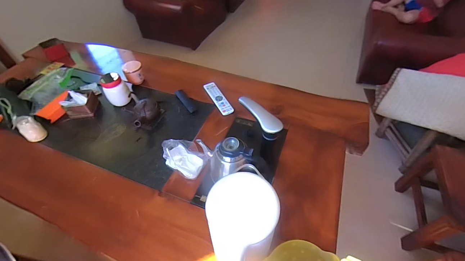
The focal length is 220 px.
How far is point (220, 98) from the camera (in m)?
0.90
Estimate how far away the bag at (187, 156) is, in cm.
71.4
